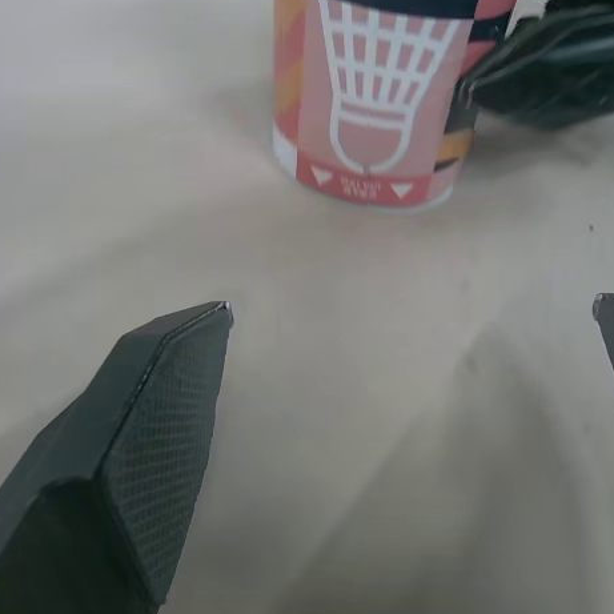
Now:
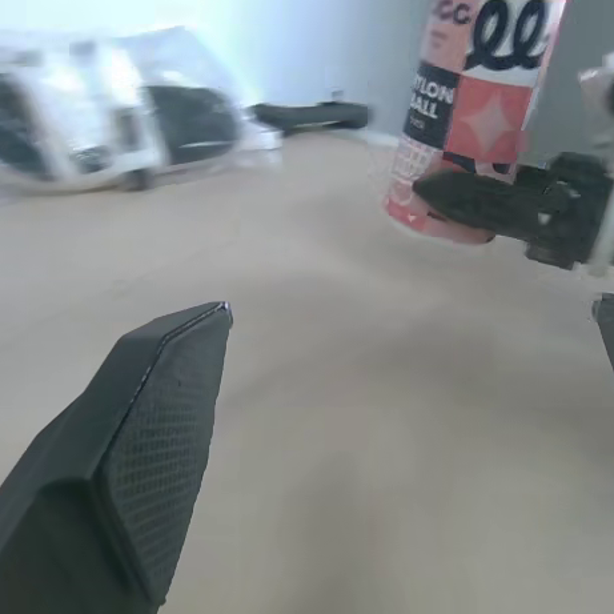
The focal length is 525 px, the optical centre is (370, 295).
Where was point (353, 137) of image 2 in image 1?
out of view
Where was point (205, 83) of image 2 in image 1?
out of view
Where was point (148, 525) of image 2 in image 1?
on the gripper
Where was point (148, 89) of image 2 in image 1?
out of view
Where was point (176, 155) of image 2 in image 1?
out of view
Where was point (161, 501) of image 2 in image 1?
on the gripper
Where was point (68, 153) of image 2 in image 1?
out of view
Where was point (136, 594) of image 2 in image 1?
on the gripper
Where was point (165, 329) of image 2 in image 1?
on the gripper
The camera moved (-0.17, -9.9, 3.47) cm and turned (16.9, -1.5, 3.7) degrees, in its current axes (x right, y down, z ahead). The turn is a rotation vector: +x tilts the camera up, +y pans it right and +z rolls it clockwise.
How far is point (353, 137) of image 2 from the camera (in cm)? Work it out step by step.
Same point in image 1: out of view, so can't triangulate
Depth by eye ≈ 86.5 cm
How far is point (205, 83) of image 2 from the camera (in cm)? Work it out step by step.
Same point in image 1: out of view, so can't triangulate
Depth by eye ≈ 58.1 cm
